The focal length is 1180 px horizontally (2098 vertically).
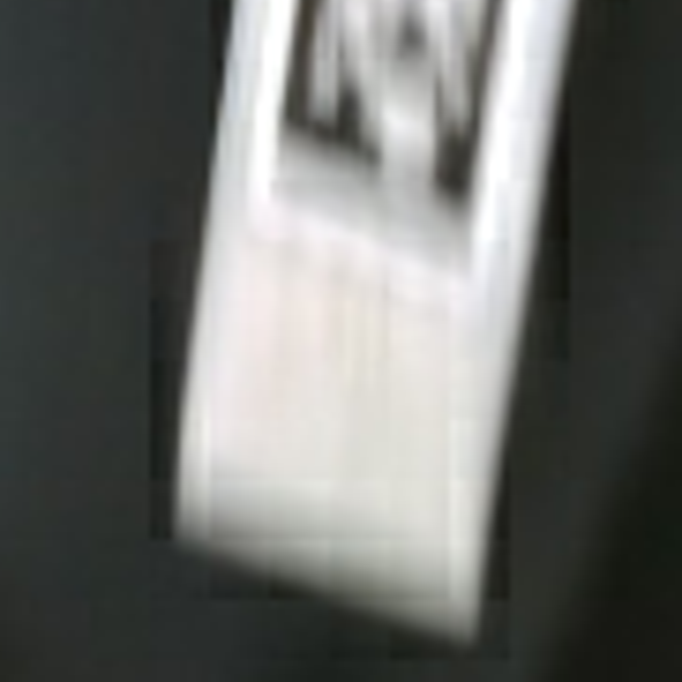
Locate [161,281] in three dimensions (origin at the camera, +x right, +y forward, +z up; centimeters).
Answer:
(-2.2, 14.7, 0.4)

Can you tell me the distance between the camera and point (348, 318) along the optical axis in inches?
5.06

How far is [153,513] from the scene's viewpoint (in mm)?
148

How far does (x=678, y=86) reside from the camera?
155mm

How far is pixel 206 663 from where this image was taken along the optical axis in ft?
0.490

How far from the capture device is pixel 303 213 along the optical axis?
128 millimetres

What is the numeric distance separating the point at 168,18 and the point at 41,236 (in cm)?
2.1

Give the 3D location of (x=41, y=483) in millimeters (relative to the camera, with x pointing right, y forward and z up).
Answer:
(-37, 146, -10)

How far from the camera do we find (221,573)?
14.9 centimetres

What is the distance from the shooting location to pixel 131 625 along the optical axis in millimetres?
148

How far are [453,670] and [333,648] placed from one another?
16 mm

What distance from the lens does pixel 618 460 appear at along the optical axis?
0.156 m

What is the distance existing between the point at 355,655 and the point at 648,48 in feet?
0.190

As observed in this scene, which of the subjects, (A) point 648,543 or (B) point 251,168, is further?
(A) point 648,543

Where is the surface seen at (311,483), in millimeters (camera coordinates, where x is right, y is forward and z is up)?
(-3, 129, -9)

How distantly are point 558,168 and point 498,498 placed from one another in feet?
0.082

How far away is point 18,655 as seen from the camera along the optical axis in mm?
146

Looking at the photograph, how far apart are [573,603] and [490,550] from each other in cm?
1.2

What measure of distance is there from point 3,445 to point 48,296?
12 millimetres
